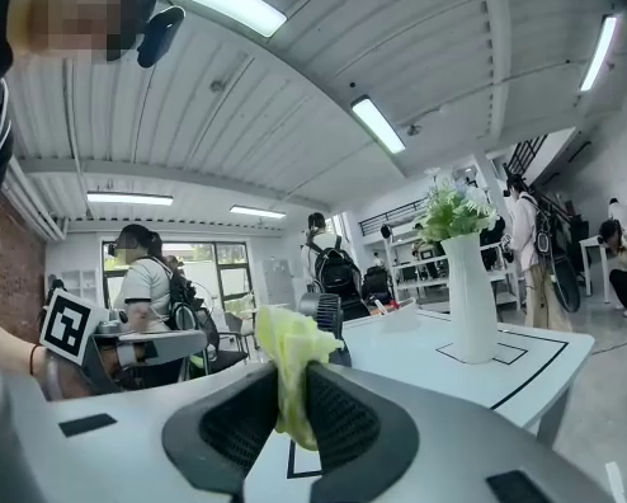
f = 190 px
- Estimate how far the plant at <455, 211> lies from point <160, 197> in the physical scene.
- Roughly 3.09 meters.
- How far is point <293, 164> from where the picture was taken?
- Roughly 2.95 meters.
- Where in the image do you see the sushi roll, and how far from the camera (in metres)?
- The camera can't see the sushi roll from here.
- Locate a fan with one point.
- <329, 315>
